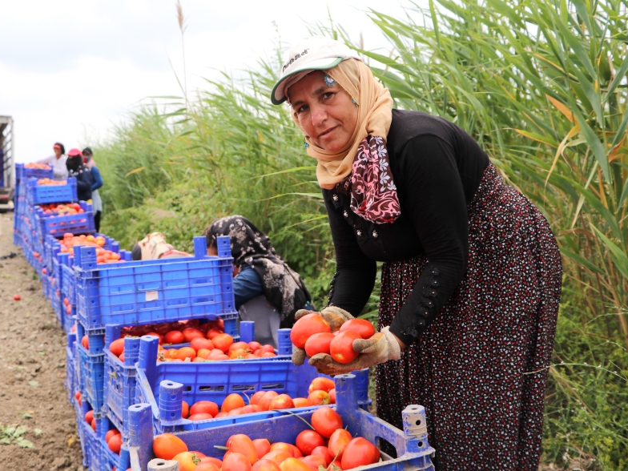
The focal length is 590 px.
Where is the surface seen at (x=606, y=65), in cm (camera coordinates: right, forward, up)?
(112, 229, 65)

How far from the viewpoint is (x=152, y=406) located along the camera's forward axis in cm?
196

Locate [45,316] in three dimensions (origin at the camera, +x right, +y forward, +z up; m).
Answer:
(-3.05, 6.64, -0.92)

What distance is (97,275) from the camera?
9.97ft

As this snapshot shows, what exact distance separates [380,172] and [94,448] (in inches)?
93.0

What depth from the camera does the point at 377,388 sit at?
200 centimetres

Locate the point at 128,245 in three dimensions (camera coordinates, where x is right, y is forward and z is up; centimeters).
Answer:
(-276, 873, -15)

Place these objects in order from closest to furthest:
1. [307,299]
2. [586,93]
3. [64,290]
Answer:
1. [586,93]
2. [307,299]
3. [64,290]

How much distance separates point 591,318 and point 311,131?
5.81 ft

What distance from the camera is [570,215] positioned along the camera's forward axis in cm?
254

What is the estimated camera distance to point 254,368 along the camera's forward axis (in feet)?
7.84

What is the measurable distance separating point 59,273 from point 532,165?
4.46 meters

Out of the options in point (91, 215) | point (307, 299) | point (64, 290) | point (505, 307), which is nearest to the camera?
point (505, 307)

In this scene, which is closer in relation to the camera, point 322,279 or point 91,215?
point 322,279

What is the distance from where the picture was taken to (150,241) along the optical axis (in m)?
4.95

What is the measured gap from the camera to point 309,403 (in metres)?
2.14

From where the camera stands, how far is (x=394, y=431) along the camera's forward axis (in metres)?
1.59

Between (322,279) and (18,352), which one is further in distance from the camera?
(18,352)

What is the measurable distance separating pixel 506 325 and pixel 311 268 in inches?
125

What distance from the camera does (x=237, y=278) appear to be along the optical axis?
155 inches

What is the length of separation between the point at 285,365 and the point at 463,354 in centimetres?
93

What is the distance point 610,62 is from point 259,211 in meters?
3.35
